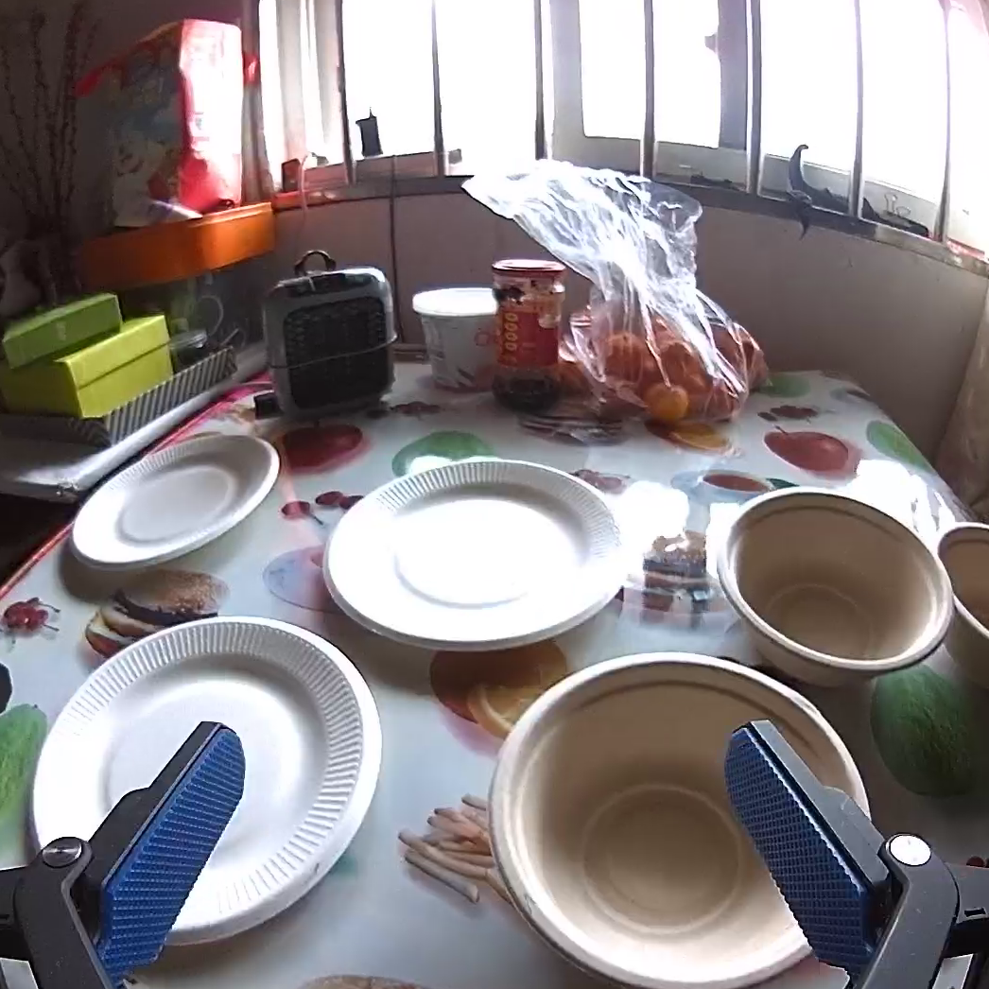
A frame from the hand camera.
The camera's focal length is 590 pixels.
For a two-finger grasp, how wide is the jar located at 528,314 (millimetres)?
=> 57 mm.
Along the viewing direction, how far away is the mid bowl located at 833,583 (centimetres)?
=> 29.4 cm.
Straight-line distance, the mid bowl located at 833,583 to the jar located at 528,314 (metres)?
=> 0.330 m.
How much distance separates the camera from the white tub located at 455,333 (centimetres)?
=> 52.9 cm.
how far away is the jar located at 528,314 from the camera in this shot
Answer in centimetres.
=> 47.1 cm.
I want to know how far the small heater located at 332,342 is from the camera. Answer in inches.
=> 18.9 in.
